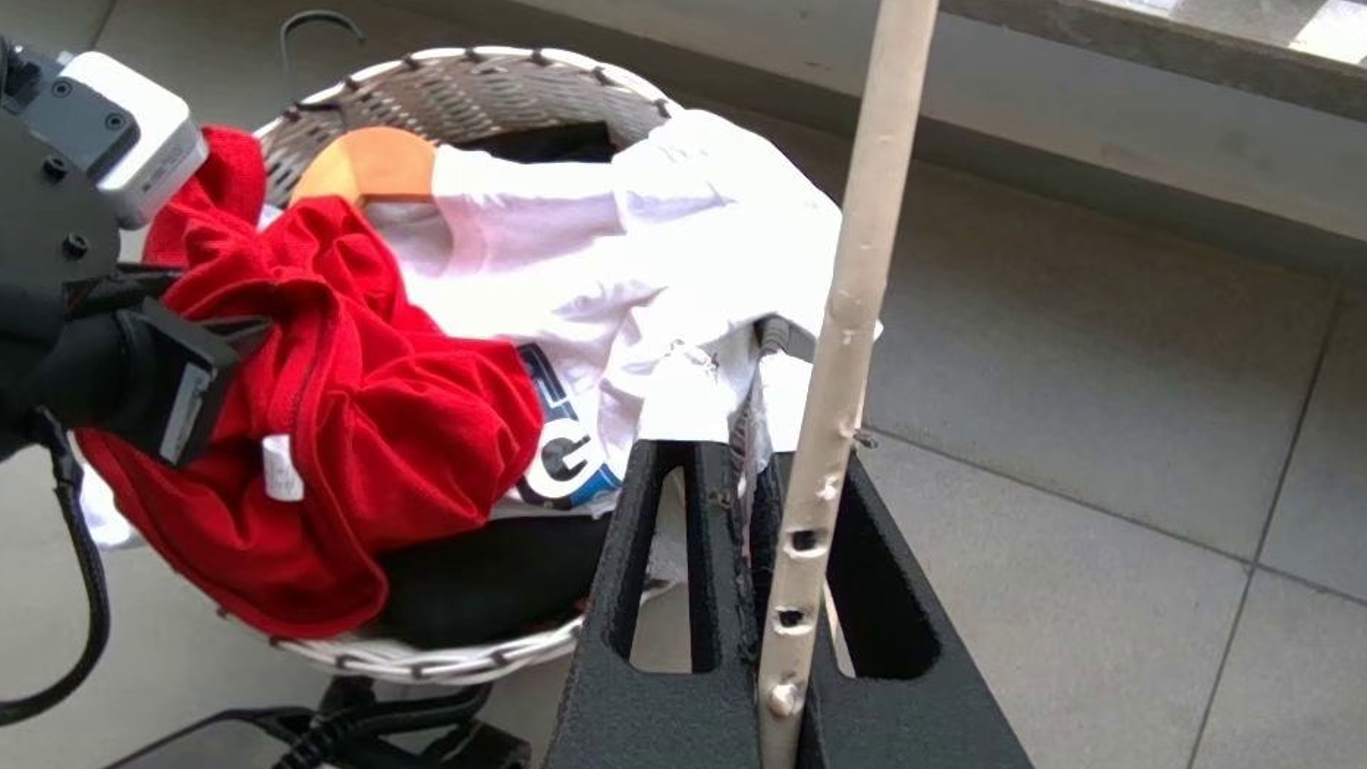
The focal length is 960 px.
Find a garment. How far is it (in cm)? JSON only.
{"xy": [398, 402], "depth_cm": 43.3}
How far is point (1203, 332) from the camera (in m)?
0.76
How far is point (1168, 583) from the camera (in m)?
0.74
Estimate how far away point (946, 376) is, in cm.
79.2
